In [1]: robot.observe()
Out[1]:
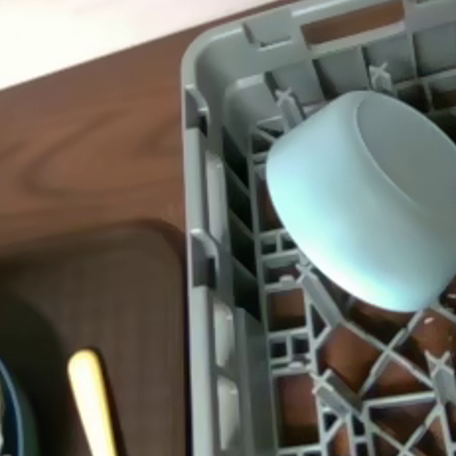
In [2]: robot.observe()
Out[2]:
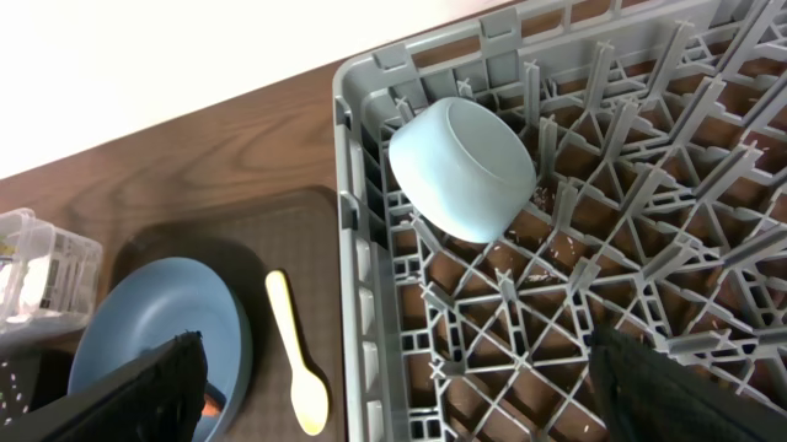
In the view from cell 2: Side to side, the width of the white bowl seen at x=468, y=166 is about 10.3 centimetres.
